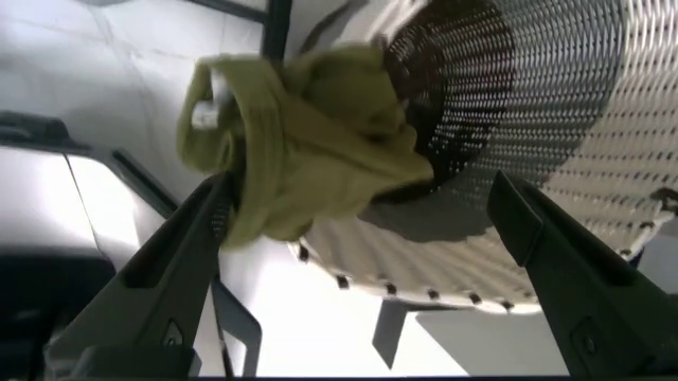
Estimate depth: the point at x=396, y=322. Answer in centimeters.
73.5cm.
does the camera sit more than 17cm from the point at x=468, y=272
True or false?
True.
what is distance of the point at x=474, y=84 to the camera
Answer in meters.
0.618m.
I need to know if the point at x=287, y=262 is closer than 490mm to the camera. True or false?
False.
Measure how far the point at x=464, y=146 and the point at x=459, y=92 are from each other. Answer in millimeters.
109mm.
